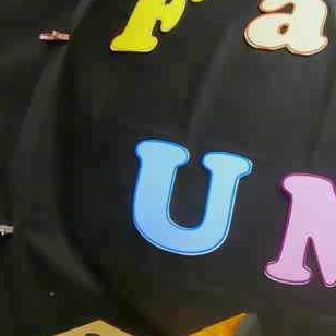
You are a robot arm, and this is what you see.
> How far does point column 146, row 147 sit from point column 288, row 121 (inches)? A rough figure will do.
16
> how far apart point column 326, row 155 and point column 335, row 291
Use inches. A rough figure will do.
15
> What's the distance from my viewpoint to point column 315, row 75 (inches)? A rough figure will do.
33
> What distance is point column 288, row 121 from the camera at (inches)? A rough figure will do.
33
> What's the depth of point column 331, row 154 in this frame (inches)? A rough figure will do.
31
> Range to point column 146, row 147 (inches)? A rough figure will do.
40
